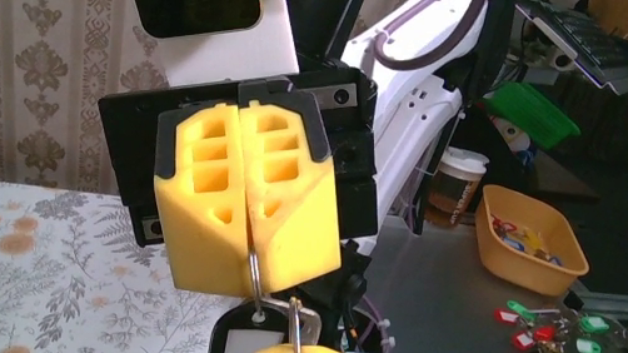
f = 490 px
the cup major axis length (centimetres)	14.5
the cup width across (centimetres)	8.1
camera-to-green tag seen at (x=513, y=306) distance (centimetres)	73.7
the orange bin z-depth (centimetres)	76.5
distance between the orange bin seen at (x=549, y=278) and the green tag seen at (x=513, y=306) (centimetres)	8.4
